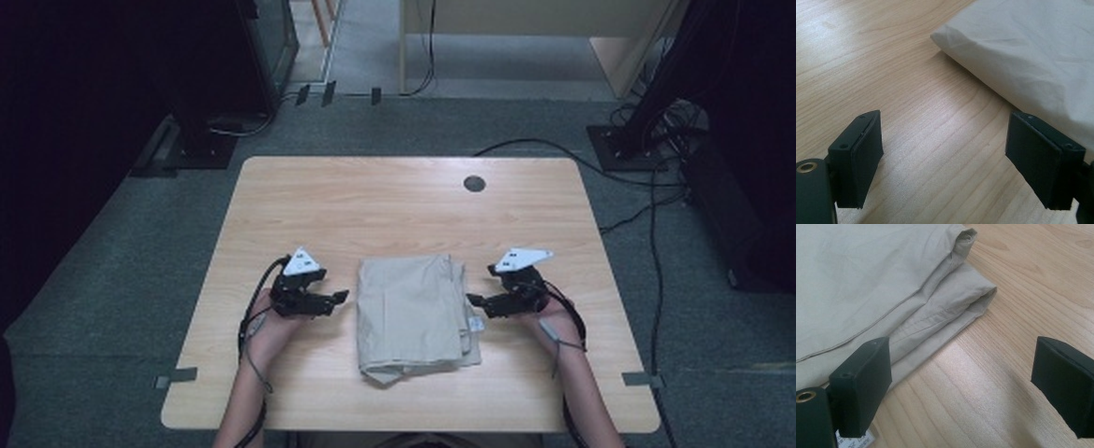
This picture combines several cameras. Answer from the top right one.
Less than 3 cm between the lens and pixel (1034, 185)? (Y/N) N
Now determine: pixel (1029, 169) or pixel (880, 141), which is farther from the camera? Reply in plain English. I'd go with pixel (880, 141).
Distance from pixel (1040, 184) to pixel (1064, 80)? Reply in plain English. Around 5.8 cm.
